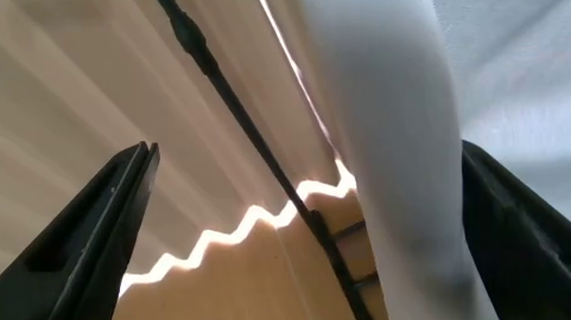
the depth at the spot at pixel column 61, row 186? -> 87.0 cm
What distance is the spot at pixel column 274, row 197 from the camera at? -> 113.6 cm
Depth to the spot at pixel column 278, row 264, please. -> 117.3 cm
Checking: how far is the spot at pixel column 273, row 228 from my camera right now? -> 124.8 cm
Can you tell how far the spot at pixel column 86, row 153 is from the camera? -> 84.2 cm
